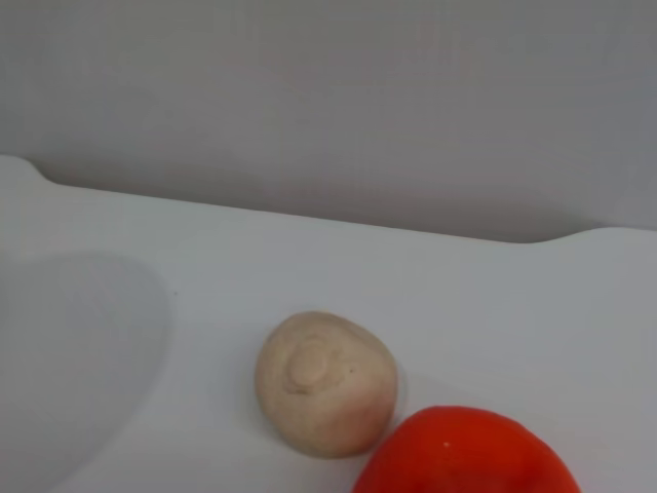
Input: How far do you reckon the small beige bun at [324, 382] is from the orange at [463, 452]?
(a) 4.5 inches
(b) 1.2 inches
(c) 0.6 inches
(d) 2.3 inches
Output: (d) 2.3 inches
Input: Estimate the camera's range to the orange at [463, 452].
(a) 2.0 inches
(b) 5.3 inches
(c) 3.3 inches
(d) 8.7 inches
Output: (d) 8.7 inches
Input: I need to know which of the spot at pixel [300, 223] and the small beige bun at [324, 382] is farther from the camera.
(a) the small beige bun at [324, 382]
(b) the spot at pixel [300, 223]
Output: (b) the spot at pixel [300, 223]
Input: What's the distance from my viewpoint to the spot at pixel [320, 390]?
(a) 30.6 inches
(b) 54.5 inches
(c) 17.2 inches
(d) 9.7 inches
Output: (d) 9.7 inches
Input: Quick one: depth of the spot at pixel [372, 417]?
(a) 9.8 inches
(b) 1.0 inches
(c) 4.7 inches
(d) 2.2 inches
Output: (a) 9.8 inches
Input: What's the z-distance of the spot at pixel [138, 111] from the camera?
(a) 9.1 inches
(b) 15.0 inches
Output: (b) 15.0 inches
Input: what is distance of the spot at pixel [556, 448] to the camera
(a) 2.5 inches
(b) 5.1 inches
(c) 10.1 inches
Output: (c) 10.1 inches
